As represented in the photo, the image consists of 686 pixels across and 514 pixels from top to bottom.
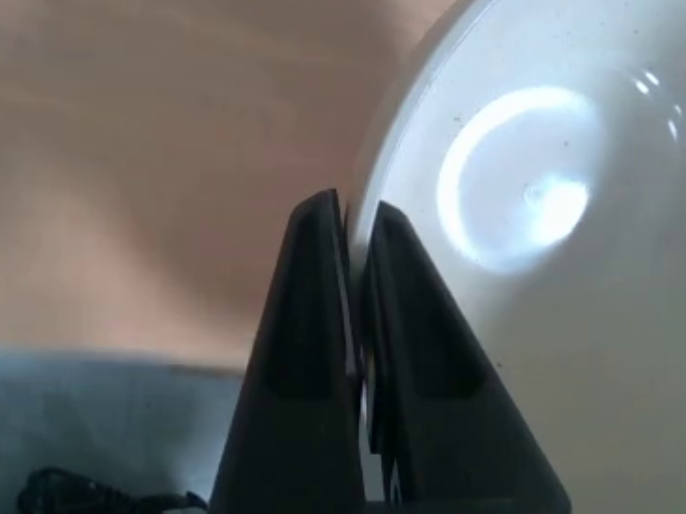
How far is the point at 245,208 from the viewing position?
17.0 centimetres

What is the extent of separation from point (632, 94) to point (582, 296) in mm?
53

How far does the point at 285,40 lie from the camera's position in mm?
187

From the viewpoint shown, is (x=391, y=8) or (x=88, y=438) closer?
(x=391, y=8)

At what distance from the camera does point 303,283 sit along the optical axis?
91mm

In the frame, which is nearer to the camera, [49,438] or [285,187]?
[285,187]

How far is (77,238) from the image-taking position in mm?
141

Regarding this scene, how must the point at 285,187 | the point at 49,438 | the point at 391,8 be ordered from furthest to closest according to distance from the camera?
the point at 49,438 → the point at 391,8 → the point at 285,187

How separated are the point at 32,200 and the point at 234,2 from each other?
3.35 inches

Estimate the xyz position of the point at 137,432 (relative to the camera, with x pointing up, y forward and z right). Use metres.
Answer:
(-0.269, 0.919, -0.317)

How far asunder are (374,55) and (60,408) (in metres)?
0.818

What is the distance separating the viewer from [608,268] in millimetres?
169

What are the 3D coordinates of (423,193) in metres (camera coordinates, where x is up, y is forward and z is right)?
(0.015, 0.146, 0.019)

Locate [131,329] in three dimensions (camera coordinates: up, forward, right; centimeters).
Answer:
(-1.9, 15.5, -5.5)

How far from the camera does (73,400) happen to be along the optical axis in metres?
0.865

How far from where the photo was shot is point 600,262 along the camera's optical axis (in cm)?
16.9

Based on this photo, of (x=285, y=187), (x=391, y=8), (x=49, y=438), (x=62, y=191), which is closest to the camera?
(x=62, y=191)

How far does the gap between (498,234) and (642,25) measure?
58 millimetres

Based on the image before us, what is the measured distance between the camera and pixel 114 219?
146mm

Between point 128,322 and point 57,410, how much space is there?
0.808m

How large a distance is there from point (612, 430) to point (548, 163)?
6.9 cm

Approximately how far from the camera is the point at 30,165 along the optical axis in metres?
0.134
